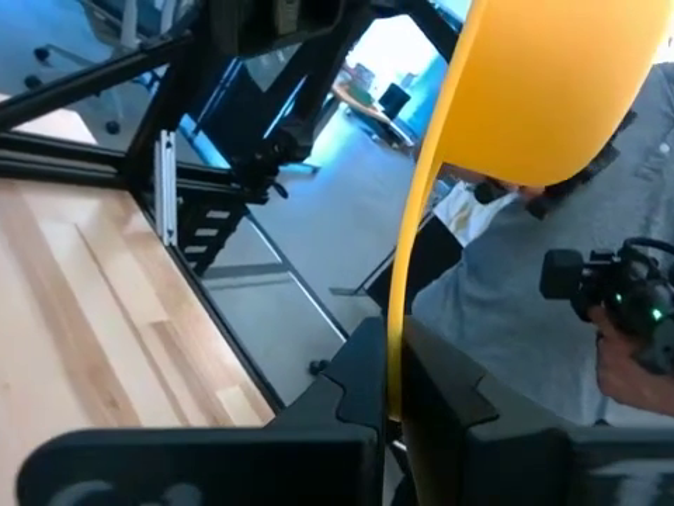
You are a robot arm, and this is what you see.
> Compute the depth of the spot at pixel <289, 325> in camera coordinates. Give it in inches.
Approx. 73.9 inches.
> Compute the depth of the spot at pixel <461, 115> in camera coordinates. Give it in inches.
Approx. 3.8 inches.
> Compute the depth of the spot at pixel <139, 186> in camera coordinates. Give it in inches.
Approx. 26.2 inches.
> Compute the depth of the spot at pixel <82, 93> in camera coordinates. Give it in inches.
Approx. 19.7 inches.
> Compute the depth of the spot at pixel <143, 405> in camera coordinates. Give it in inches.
Approx. 17.6 inches.
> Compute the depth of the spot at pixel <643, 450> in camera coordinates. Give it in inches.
Approx. 1.3 inches.
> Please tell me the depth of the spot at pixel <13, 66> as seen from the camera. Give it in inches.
Approx. 75.1 inches.
